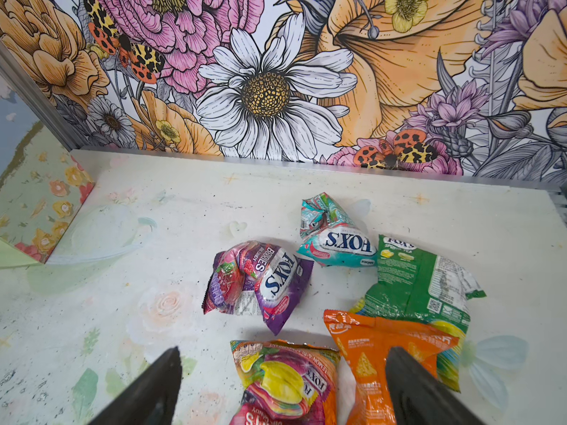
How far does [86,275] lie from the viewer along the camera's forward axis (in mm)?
402

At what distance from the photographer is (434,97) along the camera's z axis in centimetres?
40.0

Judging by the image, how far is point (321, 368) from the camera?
247mm

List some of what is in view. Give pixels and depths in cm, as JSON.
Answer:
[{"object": "pink-purple packet", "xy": [263, 283], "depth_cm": 28.8}]

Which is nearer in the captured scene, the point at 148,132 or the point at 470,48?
the point at 470,48

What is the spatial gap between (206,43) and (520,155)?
1.918ft

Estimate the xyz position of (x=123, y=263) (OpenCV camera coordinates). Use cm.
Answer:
(-27.7, 8.4, 40.8)

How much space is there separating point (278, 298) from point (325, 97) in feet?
1.133

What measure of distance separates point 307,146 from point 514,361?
0.448 meters

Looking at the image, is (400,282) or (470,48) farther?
(470,48)

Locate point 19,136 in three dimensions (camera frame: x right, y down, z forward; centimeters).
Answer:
(-44.5, -11.9, 40.9)

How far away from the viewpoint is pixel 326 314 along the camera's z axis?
0.905 ft

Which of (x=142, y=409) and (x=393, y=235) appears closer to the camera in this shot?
(x=142, y=409)

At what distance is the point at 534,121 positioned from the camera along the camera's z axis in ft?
1.268

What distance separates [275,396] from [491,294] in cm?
30.5

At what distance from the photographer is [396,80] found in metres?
0.397

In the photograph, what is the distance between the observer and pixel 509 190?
1.373 feet

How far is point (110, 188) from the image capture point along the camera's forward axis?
550mm
